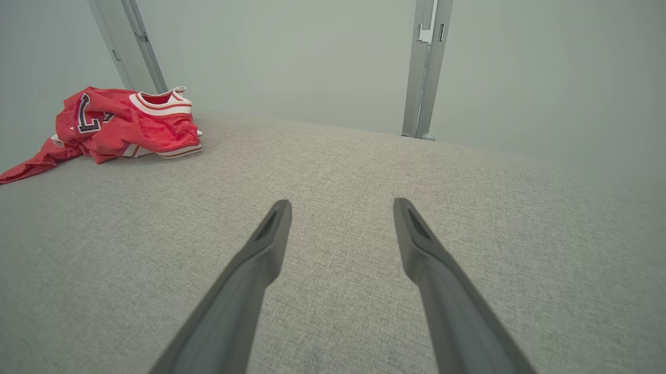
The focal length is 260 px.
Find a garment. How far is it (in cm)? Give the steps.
Position in the image: (116, 123)
Endpoints: (89, 87), (101, 162)
Span in the image = √((101 − 89)² + (162 − 87)²) = 76 px
Actual span ≈ 11.1 cm
Depth = focal length × actual span / span in the image = 260 × 11.1 / 76 = 38.0 cm
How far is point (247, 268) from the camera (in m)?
0.07
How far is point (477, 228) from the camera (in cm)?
23.0
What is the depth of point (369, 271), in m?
0.20
